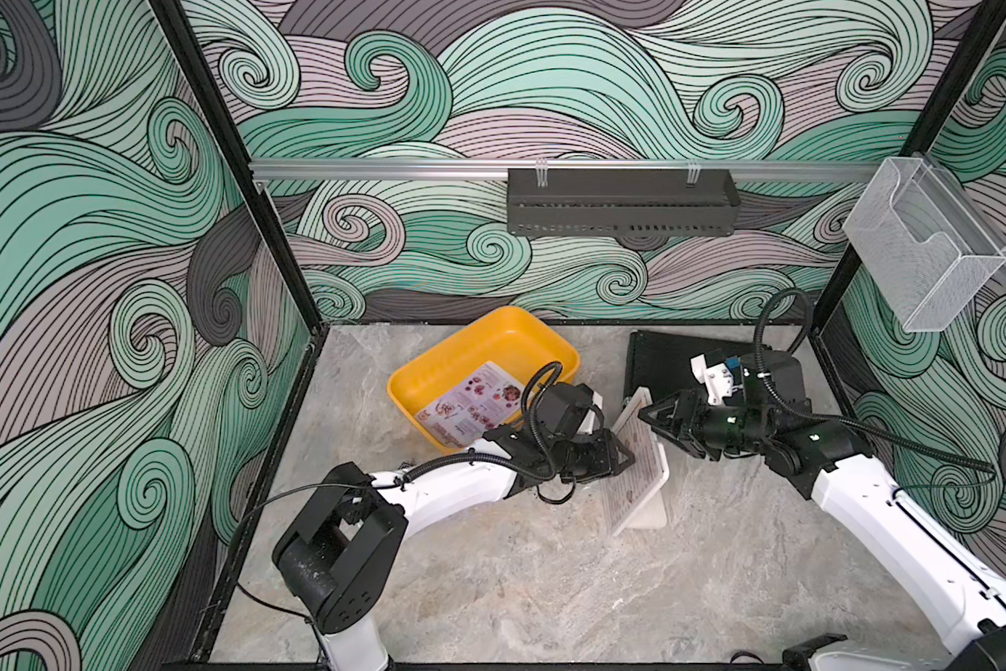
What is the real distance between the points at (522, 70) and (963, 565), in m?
0.862
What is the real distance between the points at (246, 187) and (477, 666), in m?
0.926
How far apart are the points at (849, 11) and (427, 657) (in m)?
1.146
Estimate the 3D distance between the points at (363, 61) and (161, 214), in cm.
38.8
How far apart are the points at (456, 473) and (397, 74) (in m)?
0.683
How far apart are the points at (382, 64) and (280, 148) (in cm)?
26.0
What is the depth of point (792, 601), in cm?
83.7
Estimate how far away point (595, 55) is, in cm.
83.8
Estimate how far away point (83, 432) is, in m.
0.652
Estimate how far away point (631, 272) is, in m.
1.187
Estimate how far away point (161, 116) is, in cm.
78.7
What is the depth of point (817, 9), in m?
0.793
